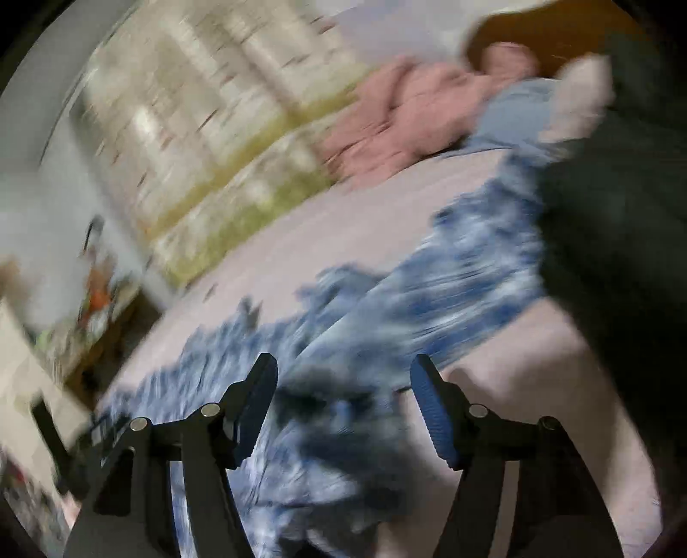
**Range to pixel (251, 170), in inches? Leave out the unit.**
44.7

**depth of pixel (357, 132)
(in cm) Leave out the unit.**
84.6

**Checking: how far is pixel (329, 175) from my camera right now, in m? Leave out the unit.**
1.106

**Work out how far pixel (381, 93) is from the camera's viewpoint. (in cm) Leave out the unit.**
67.9

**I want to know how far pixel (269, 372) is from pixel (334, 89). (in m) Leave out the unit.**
1.269

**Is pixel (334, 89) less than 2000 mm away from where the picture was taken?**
Yep.

